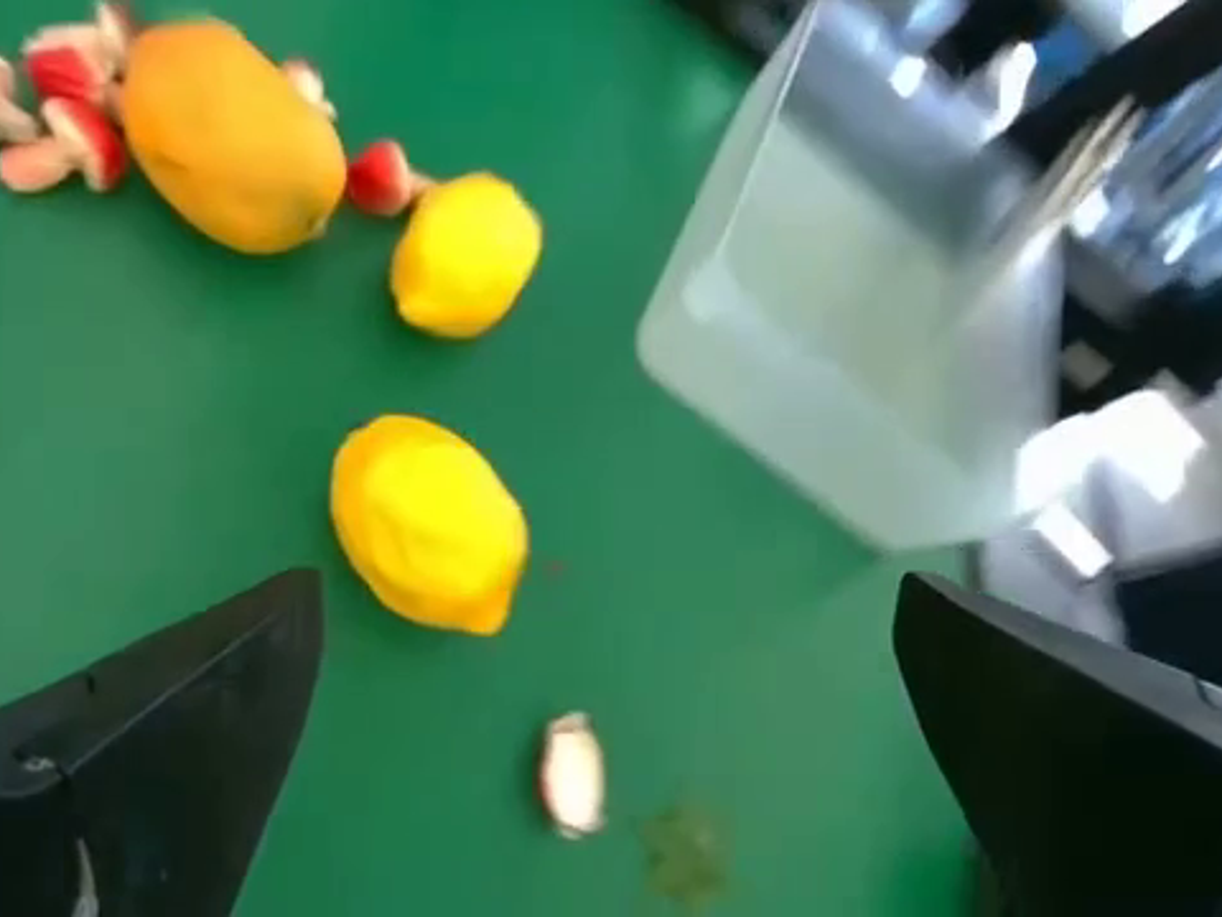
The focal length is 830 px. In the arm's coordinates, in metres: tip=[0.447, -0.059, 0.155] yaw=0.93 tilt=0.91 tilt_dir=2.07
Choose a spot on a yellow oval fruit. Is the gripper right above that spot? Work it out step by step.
Yellow oval fruit: at (472, 240)
Spot straight below the gripper: (315, 747)
Gap right in the picture ≈ 0.023 m
Gap up in the picture ≈ 0.160 m
Picture right, in the arm's axes = (cos(yaw), sin(yaw)) = (cos(0.93), sin(0.93)) = (0.598, 0.802)
Picture up, in the arm's axes = (-sin(yaw), cos(yaw)) = (-0.802, 0.598)
Move = gap right × picture right + gap up × picture up = 0.023 × (0.598, 0.802) + 0.160 × (-0.802, 0.598) = (-0.115, 0.114) m
Goal = tip + move = (0.447, -0.059) + (-0.115, 0.114) = (0.332, 0.055) m
Length of the move = √((-0.115)² + 0.114²) = 0.162 m
Lined up (within 0.02 m)? 0.162 ≥ 0.02, so no
